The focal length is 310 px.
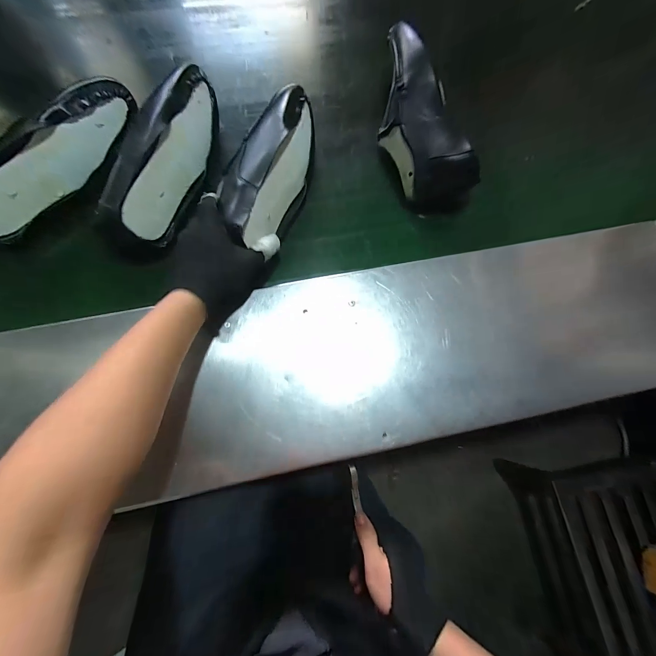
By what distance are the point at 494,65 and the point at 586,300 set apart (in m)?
1.224

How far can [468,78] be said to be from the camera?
1.223 m

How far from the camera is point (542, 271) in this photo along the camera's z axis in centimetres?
43.0

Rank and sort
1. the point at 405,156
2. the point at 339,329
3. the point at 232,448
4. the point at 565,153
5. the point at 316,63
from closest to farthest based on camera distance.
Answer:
the point at 232,448 < the point at 339,329 < the point at 405,156 < the point at 316,63 < the point at 565,153

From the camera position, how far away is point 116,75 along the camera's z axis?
188.8cm

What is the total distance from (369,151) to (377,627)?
661mm

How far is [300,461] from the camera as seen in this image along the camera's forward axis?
1.155 ft

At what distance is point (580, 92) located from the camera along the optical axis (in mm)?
997

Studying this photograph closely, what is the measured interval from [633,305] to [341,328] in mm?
402

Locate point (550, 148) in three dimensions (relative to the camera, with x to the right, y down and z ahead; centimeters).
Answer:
(77.0, -62.1, 108.3)

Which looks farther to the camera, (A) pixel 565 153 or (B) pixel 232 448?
(A) pixel 565 153

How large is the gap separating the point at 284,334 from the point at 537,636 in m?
1.263

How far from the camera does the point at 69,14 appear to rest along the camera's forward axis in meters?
1.634

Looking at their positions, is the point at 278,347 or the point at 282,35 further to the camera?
the point at 282,35

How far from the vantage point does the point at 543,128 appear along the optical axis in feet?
3.595

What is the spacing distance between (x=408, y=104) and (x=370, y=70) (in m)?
0.163

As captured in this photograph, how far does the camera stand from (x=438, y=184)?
0.434 meters

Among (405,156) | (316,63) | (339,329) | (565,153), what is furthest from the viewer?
(565,153)

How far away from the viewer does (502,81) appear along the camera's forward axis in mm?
1167

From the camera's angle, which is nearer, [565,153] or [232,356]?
[232,356]

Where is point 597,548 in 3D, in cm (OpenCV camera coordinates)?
(66.7, 54.6, 77.5)

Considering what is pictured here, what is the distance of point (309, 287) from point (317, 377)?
0.379ft

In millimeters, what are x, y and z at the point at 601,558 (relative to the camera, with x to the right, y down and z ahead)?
(675, 568, 771)
